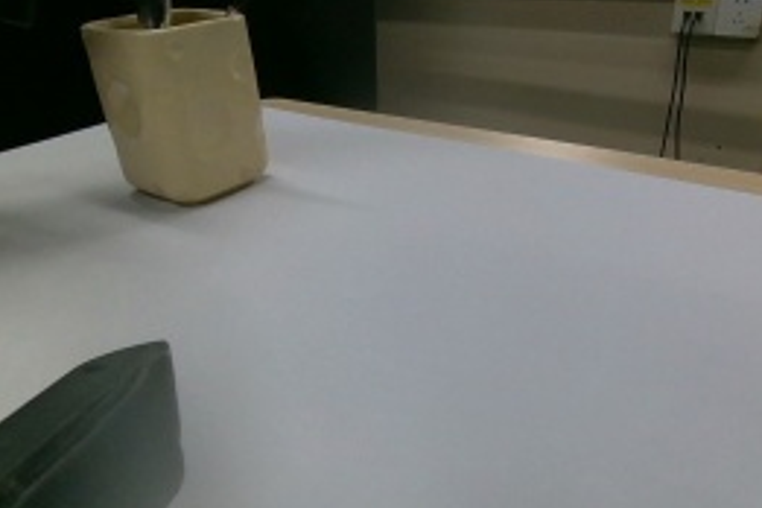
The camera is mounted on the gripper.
> Looking at the picture, what's the actual width of the cup at [173, 71]? (Unit: centimeters) Leave out the unit.
9.9
> Give me the depth of the cup at [173, 71]. (Unit: centimeters) Leave out the unit.
37.2
